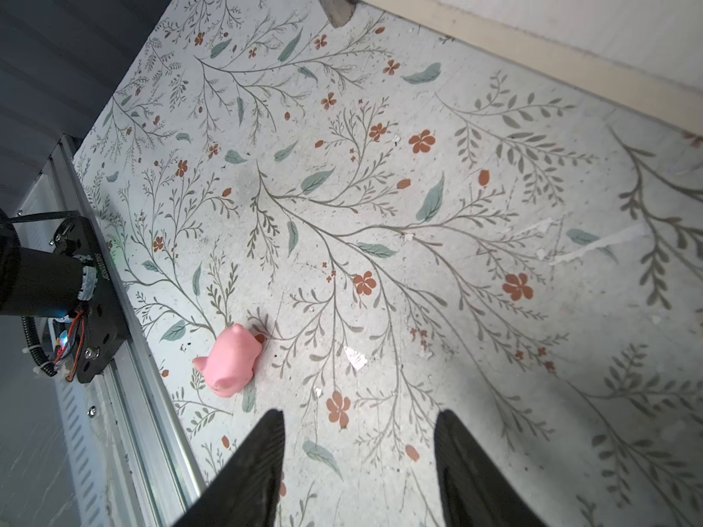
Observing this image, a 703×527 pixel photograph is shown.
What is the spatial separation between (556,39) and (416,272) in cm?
11.7

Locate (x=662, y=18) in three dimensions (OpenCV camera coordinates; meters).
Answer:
(0.101, -0.075, 0.092)

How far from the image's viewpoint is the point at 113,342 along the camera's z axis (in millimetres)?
292

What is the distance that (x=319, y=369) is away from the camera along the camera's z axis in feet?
0.64

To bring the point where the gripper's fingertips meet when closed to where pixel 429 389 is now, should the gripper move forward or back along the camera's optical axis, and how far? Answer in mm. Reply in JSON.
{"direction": "forward", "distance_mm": 67}

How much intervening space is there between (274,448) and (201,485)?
7.35 inches

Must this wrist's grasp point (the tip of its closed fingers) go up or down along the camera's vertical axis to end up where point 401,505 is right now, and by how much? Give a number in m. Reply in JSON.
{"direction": "down", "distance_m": 0.071}

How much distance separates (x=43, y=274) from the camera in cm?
29.5

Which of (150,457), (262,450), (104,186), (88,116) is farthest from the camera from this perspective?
(88,116)

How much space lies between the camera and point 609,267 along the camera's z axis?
137mm

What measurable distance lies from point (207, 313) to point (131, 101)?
334 mm

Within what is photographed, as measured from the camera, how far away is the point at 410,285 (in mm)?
179

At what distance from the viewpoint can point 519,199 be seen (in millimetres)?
160

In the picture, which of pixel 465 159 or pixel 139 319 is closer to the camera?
pixel 465 159

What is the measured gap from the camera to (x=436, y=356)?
0.16 m

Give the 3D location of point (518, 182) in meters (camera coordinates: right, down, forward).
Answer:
(0.094, -0.043, 0.162)

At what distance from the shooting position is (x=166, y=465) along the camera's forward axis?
0.24m

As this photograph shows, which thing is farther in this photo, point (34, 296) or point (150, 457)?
point (34, 296)

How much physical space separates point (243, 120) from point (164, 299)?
17.5 centimetres

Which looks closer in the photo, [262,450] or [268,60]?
[262,450]

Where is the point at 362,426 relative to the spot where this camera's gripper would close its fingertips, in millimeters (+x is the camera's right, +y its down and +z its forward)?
(5, 41, 79)

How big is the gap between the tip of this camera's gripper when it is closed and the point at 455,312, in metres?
0.09

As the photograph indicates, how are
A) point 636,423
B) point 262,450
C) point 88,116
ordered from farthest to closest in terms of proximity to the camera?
point 88,116 → point 636,423 → point 262,450

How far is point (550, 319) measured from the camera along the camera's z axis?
14.3 centimetres

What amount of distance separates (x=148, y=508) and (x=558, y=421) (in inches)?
11.58

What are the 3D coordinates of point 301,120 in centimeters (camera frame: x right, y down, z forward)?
(-4.2, -11.4, 25.0)

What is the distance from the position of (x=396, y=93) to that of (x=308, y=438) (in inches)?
8.97
